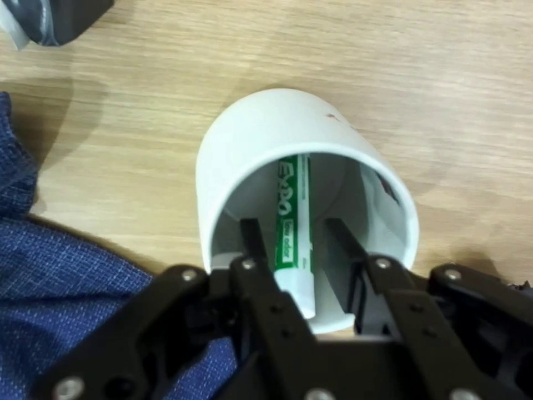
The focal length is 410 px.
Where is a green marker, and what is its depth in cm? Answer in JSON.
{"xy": [292, 254], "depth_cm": 18.3}
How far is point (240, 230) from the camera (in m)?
0.16
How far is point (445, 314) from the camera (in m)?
0.12
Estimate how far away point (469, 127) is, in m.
0.25
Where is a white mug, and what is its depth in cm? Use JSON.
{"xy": [280, 123], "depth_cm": 17.3}
